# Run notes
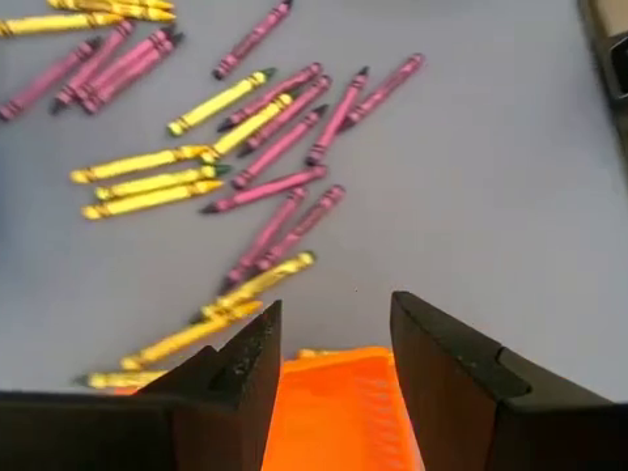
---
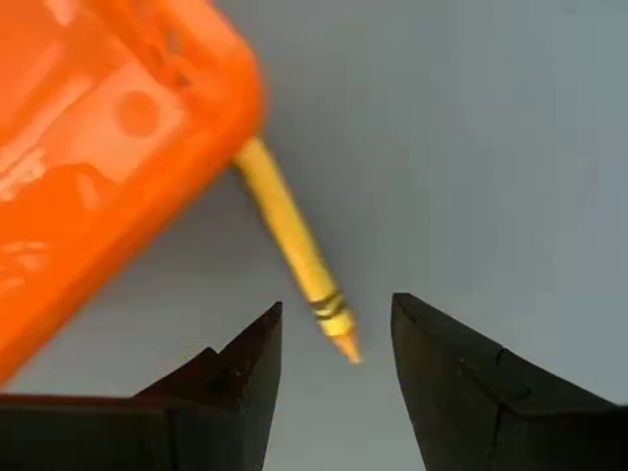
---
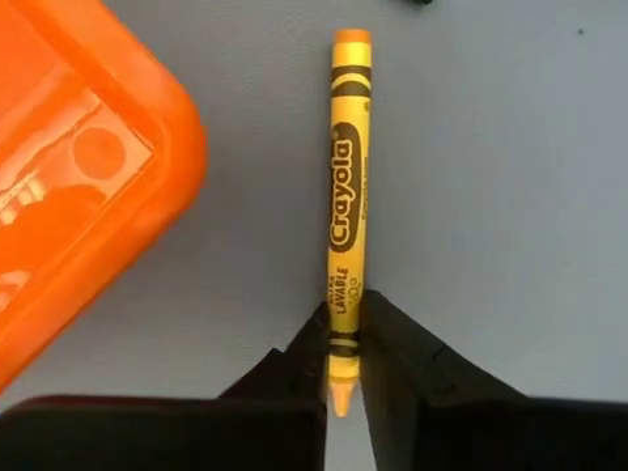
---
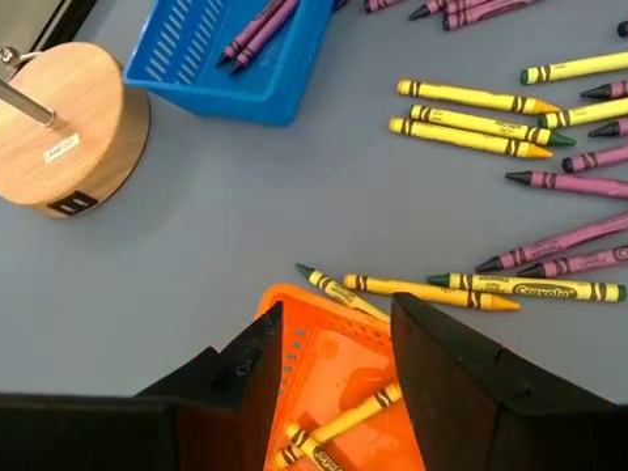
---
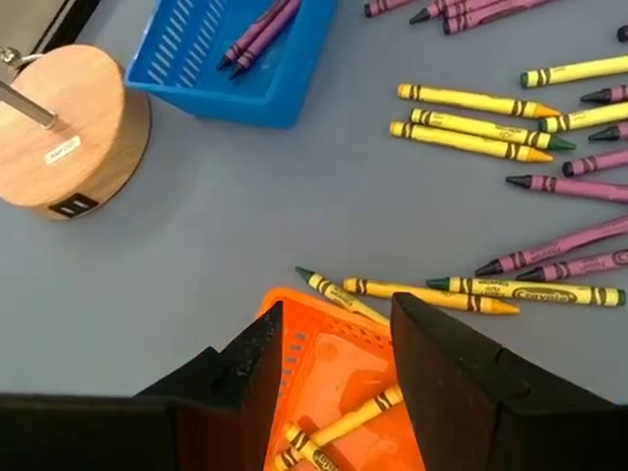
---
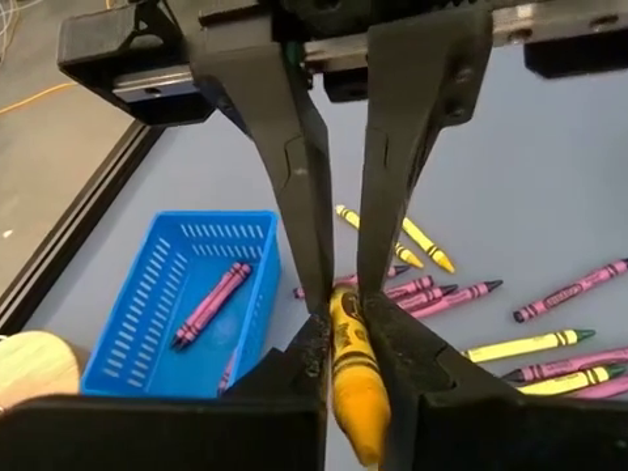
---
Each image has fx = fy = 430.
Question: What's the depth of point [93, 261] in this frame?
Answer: 41.6 centimeters

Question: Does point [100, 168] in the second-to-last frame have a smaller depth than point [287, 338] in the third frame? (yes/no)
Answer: no

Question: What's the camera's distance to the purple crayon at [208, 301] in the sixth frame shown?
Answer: 34.5 centimeters

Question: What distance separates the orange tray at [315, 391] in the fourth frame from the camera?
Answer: 24.0 centimeters

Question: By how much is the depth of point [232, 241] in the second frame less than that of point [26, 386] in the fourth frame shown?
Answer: 18.1 centimeters

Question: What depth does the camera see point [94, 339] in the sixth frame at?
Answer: 36.3 centimeters

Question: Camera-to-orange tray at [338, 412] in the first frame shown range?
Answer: 26.7 centimeters

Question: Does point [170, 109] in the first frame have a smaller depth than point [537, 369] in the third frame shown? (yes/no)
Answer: no

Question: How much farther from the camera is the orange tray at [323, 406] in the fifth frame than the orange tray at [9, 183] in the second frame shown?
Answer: 12.9 centimeters

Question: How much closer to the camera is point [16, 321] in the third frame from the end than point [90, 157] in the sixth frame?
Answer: 162.5 centimeters

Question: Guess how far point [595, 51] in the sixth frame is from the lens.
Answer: 14.1 centimeters

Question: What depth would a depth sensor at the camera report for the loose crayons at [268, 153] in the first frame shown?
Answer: 29.6 centimeters

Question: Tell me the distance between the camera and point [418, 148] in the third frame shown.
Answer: 10.1 centimeters

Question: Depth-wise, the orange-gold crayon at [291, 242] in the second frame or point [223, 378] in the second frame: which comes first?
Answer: point [223, 378] in the second frame

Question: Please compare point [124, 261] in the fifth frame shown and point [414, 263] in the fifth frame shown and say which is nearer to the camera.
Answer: point [414, 263] in the fifth frame shown

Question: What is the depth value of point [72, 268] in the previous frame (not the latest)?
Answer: 31.5 centimeters

